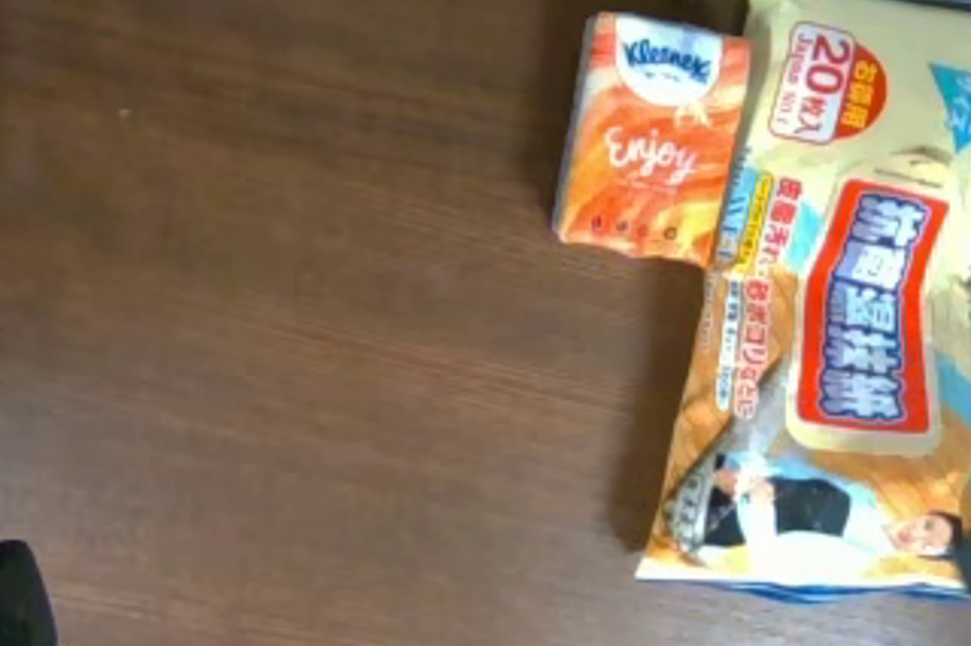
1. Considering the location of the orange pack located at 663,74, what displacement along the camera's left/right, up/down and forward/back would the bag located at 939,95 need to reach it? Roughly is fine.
Left: 9cm, up: 0cm, back: 1cm
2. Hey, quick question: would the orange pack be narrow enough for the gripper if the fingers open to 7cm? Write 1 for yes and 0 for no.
1
